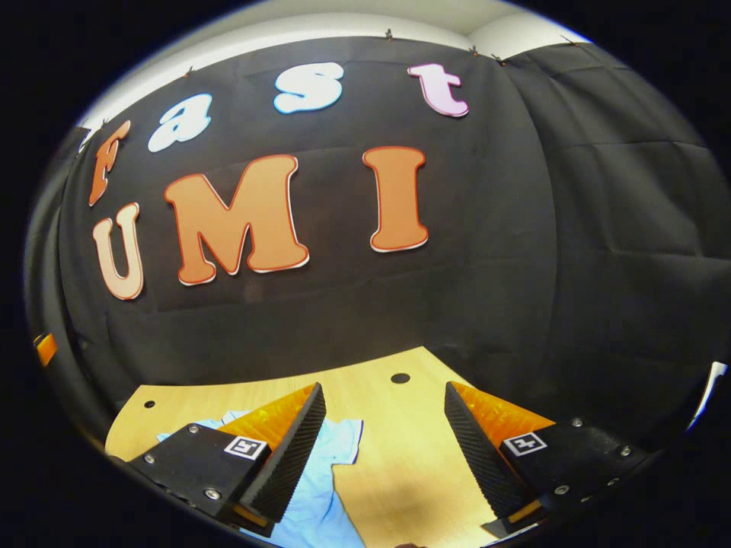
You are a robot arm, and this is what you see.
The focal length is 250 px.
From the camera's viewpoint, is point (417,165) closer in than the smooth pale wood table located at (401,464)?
No
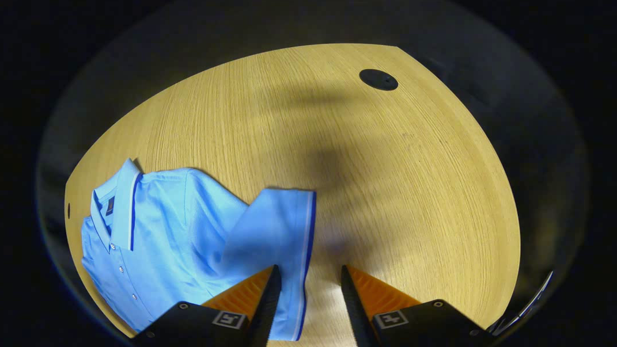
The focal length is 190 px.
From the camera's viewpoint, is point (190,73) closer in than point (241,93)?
No
